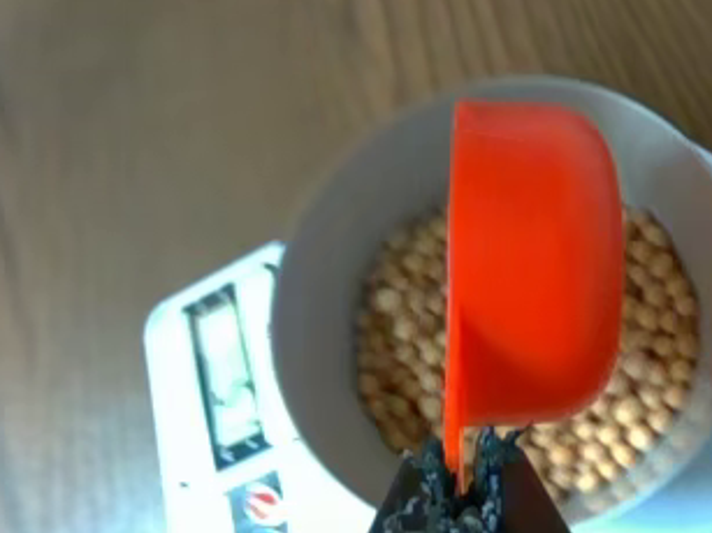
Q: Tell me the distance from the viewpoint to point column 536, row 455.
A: ~7.7 inches
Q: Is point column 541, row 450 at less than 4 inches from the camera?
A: no
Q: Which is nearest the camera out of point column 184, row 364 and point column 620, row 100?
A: point column 620, row 100
